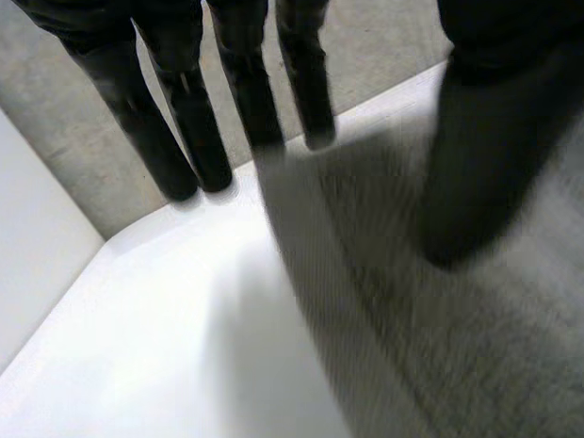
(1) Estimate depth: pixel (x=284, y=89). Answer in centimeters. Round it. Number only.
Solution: 54
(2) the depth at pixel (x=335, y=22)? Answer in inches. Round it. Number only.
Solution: 20
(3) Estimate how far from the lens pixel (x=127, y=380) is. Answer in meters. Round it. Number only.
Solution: 0.21
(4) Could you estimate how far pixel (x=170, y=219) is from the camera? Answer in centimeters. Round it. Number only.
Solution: 49
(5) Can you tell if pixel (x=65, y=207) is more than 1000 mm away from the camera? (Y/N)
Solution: N
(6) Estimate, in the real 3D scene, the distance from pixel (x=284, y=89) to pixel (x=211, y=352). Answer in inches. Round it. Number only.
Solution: 17
